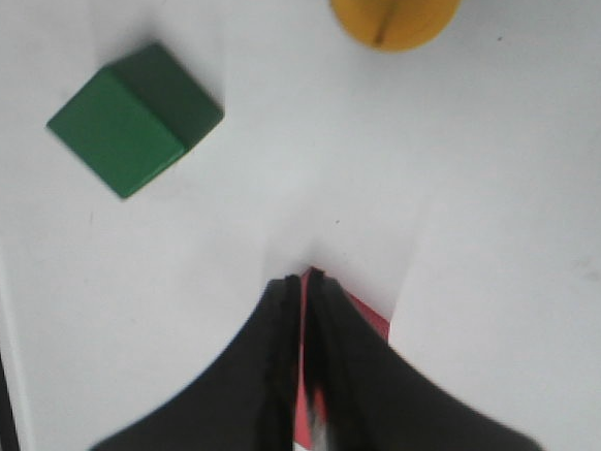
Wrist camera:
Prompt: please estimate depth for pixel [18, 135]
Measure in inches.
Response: 11.5 in

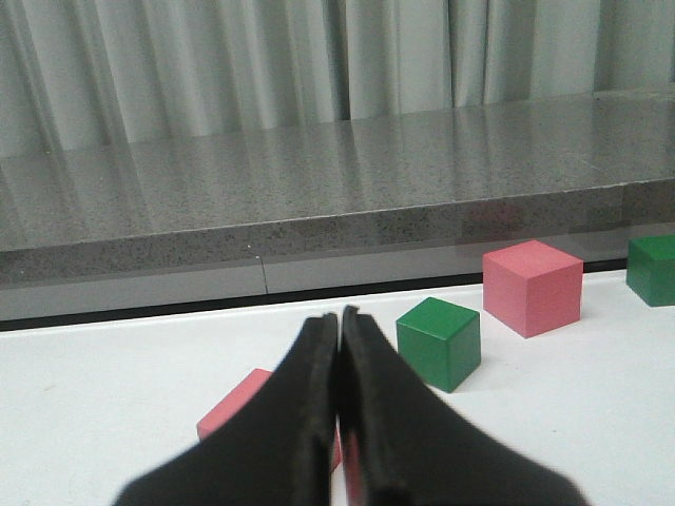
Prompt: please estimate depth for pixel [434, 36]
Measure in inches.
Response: 42.7 in

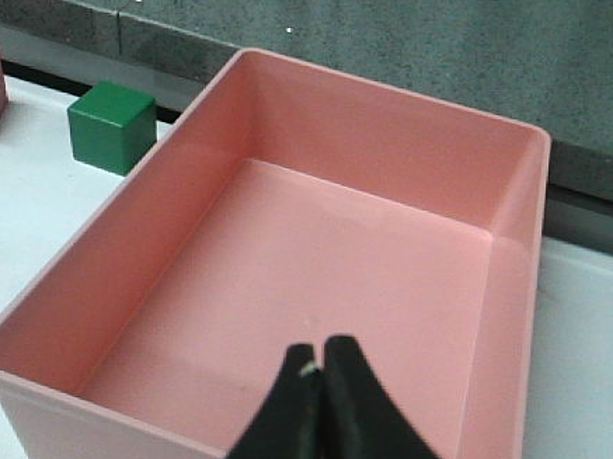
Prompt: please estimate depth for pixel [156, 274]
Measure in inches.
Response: 18.4 in

